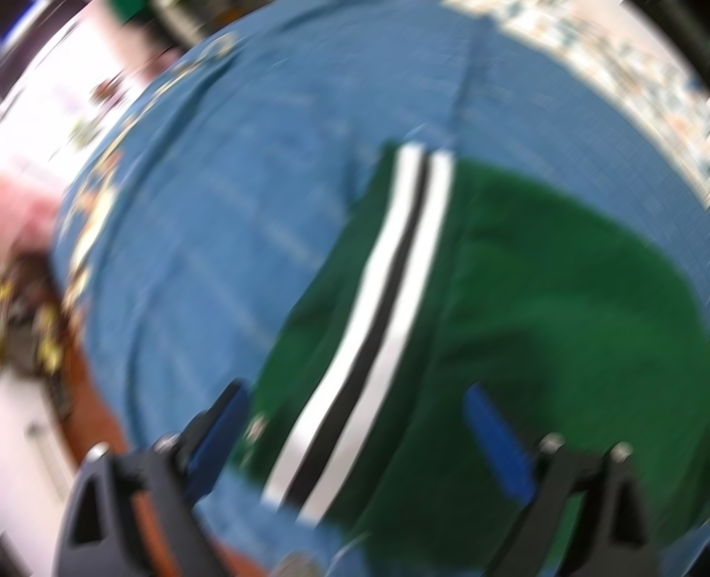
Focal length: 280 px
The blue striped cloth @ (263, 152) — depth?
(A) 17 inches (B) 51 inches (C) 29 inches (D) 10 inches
D
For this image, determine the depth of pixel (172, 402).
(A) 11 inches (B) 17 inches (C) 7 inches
C
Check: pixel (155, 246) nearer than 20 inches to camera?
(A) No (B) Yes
B
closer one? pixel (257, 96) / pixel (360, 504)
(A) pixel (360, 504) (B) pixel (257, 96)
A
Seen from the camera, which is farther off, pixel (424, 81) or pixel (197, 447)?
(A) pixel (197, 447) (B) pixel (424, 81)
B
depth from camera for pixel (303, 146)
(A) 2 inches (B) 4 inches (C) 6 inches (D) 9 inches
D
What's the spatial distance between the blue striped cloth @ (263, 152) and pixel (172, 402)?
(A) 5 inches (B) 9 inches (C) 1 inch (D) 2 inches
B
